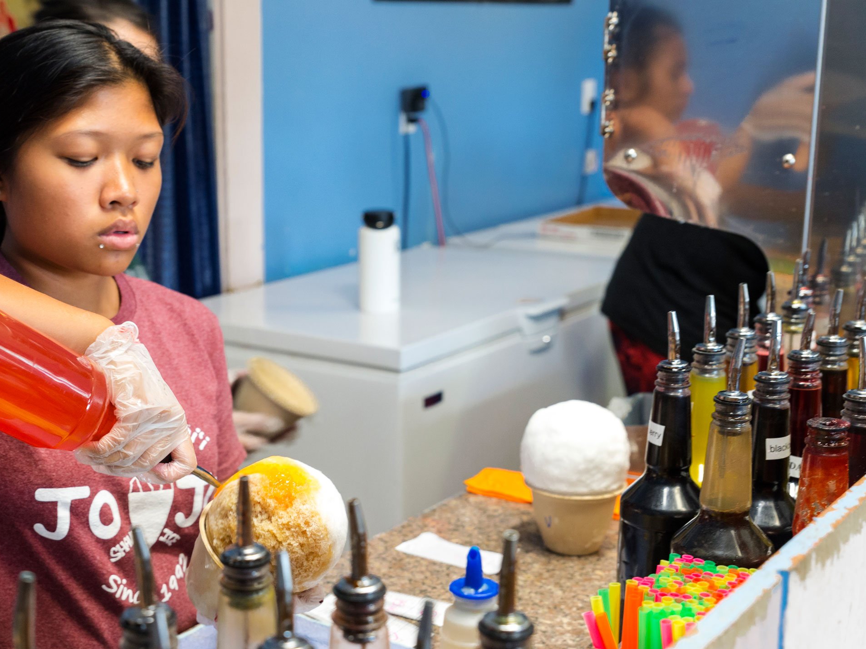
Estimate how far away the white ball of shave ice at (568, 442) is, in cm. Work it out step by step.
Edges: (520, 449), (629, 449)
Physical size ≈ 14.0 cm
Size in the image = 629 - 520 = 109 px
Focal length ≈ 1060 px
Distance = focal length * physical size / size in the image = 1060 * 14.0 / 109 = 136.1 cm
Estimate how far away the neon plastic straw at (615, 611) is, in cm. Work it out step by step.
Edges: (615, 581), (615, 641)
Physical size ≈ 4.9 cm
Size in the image = 641 - 581 = 60 px
Distance = focal length * physical size / size in the image = 1060 * 4.9 / 60 = 86.6 cm
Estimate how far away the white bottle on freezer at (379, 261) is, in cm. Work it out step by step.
Edges: (379, 209), (379, 313)
Physical size ≈ 26.4 cm
Size in the image = 313 - 209 = 104 px
Distance = focal length * physical size / size in the image = 1060 * 26.4 / 104 = 269.1 cm
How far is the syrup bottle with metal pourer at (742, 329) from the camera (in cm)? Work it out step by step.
Edges: (740, 283), (743, 391)
Physical size ≈ 12.6 cm
Size in the image = sqrt((743 - 740)^2 + (391 - 283)^2) = 108 px
Distance = focal length * physical size / size in the image = 1060 * 12.6 / 108 = 123.7 cm
